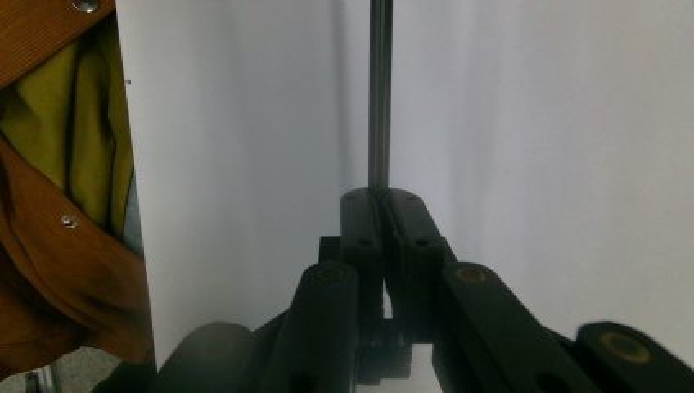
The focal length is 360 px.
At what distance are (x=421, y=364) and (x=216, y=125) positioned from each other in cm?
15.6

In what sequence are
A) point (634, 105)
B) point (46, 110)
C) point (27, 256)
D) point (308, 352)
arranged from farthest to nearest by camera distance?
point (27, 256)
point (46, 110)
point (634, 105)
point (308, 352)

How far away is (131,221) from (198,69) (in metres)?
0.149

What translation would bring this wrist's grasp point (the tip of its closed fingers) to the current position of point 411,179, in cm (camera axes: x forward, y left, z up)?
(5.4, -2.2, 1.4)

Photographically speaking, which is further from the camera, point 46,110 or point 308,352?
point 46,110

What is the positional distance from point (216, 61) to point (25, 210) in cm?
17.7

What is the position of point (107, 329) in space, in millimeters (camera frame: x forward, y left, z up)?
(318, 216, -121)

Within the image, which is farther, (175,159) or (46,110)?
(46,110)

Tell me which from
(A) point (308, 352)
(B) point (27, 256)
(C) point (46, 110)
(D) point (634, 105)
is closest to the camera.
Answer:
(A) point (308, 352)

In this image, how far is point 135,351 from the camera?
1.134 ft

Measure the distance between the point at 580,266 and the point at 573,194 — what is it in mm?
34

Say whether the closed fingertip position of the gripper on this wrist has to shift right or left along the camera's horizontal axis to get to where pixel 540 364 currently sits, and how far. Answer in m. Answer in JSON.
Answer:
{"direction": "right", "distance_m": 0.018}

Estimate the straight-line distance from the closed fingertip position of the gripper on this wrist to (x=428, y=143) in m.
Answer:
0.066

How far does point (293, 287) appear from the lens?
18.0 cm

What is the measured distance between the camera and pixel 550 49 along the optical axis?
15.2cm

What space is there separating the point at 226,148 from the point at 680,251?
0.214 m

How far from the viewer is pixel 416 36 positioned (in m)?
0.156

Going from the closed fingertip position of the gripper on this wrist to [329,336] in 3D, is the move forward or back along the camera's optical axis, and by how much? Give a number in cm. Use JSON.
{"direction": "back", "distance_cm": 5.9}

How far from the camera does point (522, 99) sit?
156 millimetres

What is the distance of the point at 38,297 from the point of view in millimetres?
271

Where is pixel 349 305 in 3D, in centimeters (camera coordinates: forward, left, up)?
(6.0, -0.1, -1.9)

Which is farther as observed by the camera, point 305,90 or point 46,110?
point 46,110

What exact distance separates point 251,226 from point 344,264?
115mm

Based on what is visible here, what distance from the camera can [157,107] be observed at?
172mm

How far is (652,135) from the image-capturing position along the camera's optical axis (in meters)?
0.153

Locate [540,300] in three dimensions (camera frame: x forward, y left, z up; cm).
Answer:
(16.9, -9.3, -5.0)

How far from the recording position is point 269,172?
0.565ft
